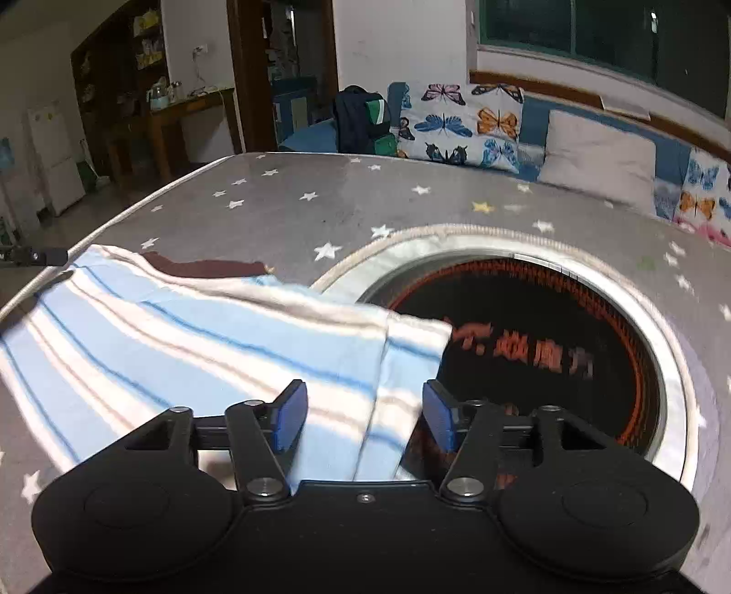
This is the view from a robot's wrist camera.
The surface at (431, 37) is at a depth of 146.2 cm.
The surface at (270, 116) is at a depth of 246.7 cm.
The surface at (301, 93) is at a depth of 305.9 cm.
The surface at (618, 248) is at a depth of 29.7 cm.
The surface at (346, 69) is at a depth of 176.1 cm.
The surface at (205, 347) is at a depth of 20.8 cm.
